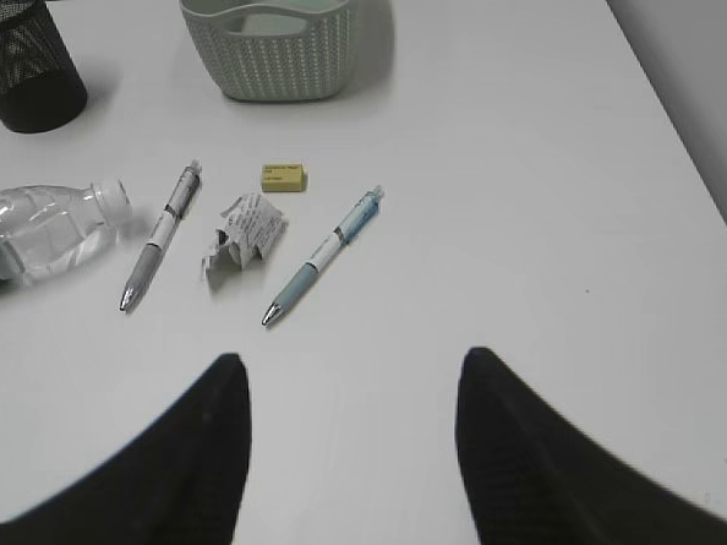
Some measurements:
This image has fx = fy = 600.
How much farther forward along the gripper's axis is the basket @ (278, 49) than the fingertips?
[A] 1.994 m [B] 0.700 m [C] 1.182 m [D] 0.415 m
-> [D] 0.415 m
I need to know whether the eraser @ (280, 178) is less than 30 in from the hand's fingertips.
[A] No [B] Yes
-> [B] Yes
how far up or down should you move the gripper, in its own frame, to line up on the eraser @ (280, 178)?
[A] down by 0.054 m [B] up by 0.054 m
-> [A] down by 0.054 m
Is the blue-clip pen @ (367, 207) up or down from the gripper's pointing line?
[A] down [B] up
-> [A] down
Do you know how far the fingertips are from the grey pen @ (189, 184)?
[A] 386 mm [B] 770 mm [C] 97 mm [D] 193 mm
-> [A] 386 mm
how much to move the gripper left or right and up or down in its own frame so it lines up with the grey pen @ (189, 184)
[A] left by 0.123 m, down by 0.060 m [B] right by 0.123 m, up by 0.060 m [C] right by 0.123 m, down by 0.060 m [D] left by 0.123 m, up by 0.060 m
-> [A] left by 0.123 m, down by 0.060 m
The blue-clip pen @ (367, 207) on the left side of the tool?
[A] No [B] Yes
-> [A] No
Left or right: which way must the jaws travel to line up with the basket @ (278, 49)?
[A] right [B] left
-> [B] left
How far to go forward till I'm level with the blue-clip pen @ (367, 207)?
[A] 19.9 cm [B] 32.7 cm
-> [B] 32.7 cm
